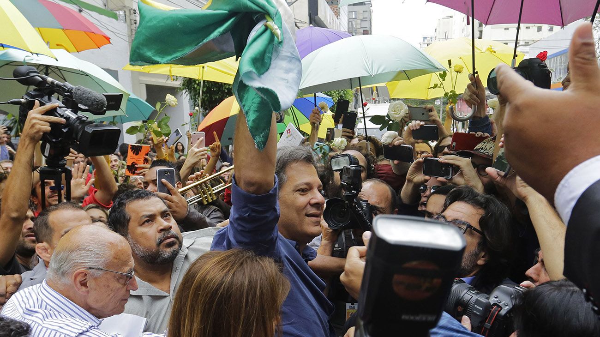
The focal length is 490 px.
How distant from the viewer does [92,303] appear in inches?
85.2

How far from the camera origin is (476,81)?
13.1ft

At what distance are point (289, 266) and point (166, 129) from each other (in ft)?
12.4

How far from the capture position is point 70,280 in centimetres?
214

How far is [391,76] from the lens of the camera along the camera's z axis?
19.6ft

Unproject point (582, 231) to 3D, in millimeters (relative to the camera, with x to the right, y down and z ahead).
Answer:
(428, 96, 745)

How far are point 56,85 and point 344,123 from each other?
328cm

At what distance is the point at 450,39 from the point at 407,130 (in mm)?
3035

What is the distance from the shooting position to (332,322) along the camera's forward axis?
3180mm

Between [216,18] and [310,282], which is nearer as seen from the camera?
[216,18]

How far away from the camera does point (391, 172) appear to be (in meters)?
4.93

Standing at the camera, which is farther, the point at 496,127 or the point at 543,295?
the point at 496,127

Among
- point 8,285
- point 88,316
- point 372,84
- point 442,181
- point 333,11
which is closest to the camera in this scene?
point 88,316

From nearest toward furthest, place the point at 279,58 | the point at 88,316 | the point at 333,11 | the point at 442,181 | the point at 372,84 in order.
the point at 279,58 < the point at 88,316 < the point at 442,181 < the point at 372,84 < the point at 333,11

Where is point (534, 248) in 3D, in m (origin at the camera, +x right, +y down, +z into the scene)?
(1.37, 0.47, 2.88)

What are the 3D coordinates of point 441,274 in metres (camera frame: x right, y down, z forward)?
(0.17, 0.13, 0.60)

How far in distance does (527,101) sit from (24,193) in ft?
8.69

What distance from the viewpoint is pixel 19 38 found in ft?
10.7

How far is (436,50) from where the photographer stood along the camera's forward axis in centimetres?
682

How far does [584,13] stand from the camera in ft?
15.7

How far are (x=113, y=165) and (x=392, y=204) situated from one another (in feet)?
15.1

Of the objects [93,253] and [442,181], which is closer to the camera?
[93,253]

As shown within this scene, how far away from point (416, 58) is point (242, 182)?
3.68 metres
